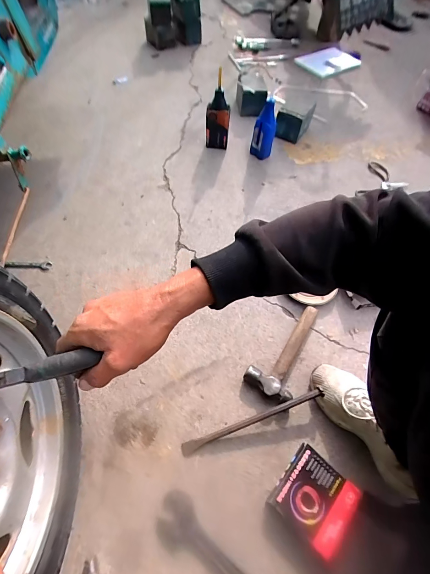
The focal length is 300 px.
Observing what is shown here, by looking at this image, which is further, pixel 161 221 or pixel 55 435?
pixel 161 221

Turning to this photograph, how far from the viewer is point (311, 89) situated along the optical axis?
4.377 feet

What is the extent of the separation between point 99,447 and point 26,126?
1.06m

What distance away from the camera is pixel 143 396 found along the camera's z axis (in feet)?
2.05

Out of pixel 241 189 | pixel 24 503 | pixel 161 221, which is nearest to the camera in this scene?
pixel 24 503

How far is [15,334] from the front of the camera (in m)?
0.37

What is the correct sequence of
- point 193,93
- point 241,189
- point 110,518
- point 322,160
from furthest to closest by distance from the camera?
1. point 193,93
2. point 322,160
3. point 241,189
4. point 110,518

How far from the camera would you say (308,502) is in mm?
520

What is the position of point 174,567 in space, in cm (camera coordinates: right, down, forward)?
(-6.6, 46.0, 48.5)

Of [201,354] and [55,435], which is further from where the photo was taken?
[201,354]

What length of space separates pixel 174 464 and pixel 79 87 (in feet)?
4.58

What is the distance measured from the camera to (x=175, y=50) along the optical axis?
1513mm

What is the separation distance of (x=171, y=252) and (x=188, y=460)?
20.19 inches

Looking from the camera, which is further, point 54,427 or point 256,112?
point 256,112

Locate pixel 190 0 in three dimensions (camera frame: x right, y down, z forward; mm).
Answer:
(-111, -1321, 1364)

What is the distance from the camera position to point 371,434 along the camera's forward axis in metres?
0.58

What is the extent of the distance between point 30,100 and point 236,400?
1122 mm

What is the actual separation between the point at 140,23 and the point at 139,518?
1.89 meters

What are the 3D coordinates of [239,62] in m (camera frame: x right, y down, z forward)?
(0.123, -1.129, 1.485)

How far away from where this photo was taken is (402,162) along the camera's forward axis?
43.16 inches

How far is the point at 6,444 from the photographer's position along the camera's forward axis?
1.128 feet

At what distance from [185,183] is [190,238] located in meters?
0.20

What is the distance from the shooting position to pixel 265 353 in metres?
0.69
